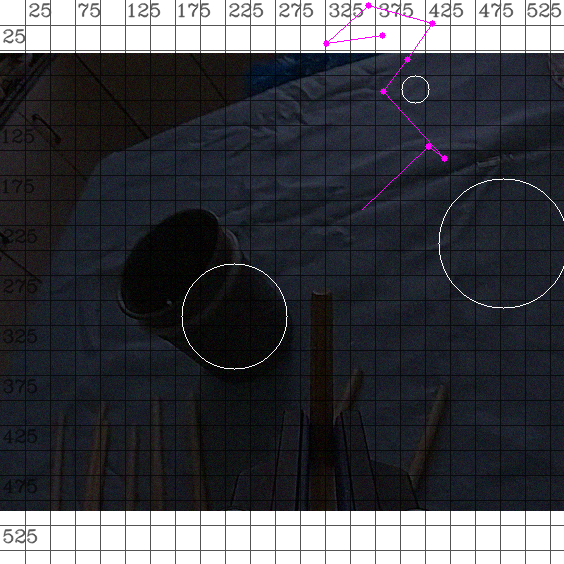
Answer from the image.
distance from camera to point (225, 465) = 0.31 metres
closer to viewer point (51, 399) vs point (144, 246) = point (144, 246)
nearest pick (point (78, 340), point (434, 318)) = point (434, 318)
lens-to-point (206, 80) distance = 1.54 metres
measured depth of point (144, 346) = 0.41 metres
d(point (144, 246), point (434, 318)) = 0.19 metres
